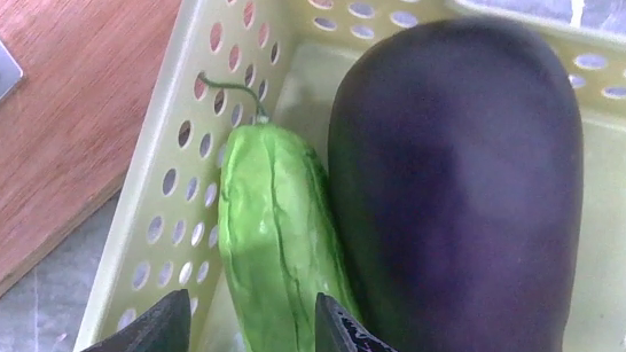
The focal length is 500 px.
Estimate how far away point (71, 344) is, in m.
0.233
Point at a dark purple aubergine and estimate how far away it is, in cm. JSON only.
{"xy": [458, 173], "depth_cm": 12.9}
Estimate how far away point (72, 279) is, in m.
0.233
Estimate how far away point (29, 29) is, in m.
0.225
